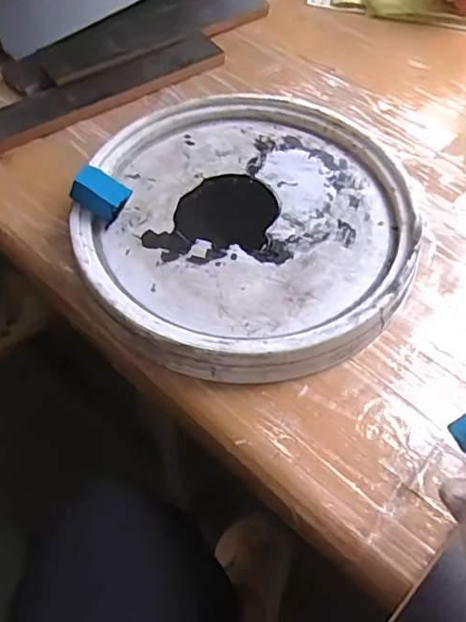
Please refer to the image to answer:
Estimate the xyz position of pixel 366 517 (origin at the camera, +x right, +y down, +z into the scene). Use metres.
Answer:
(0.090, 0.140, 0.371)

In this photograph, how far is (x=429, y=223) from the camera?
0.520m

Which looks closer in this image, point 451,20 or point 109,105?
point 109,105

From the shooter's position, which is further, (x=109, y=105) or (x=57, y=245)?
(x=109, y=105)

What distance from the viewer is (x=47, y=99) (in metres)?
0.606

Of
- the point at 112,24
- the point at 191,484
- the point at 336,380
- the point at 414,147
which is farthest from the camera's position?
the point at 191,484

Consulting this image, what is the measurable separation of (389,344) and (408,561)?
0.549 feet

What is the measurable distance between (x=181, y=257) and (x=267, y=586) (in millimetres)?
570

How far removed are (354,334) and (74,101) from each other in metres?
0.401

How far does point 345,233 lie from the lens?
0.488 meters

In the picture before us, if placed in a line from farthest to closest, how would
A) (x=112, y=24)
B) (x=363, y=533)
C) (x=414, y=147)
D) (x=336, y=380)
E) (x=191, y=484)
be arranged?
(x=191, y=484) → (x=112, y=24) → (x=414, y=147) → (x=336, y=380) → (x=363, y=533)

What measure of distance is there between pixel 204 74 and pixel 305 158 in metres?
0.188

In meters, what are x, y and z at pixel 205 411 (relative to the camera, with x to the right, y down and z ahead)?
(-0.021, 0.076, 0.413)

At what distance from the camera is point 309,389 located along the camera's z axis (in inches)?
16.57

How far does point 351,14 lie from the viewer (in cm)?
72.0

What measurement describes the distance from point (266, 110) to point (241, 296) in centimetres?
22.3

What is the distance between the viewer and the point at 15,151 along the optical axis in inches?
22.45

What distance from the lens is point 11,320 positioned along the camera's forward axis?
3.359ft

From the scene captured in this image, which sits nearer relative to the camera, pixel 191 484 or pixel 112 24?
pixel 112 24

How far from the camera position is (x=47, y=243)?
1.620 feet

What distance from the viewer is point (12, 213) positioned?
518 mm

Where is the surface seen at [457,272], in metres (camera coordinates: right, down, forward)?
(0.197, -0.033, 0.495)

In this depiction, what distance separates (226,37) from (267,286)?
380 millimetres
